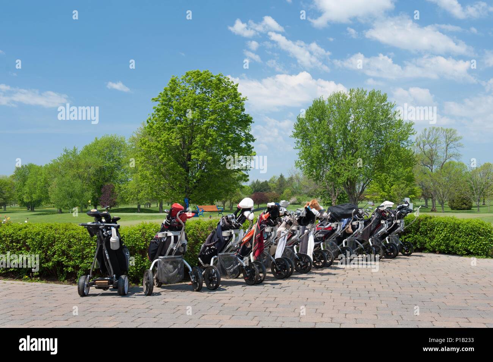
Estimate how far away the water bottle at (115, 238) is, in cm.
667.6
